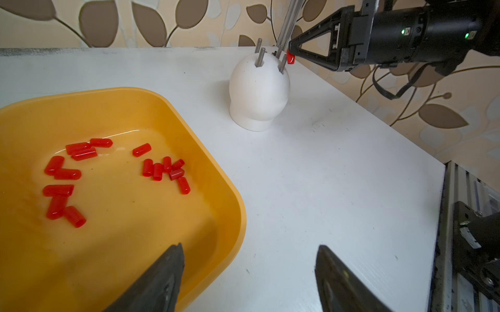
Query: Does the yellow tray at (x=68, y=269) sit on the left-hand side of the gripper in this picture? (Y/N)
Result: Y
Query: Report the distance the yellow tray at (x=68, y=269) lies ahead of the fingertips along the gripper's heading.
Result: 3.5 cm
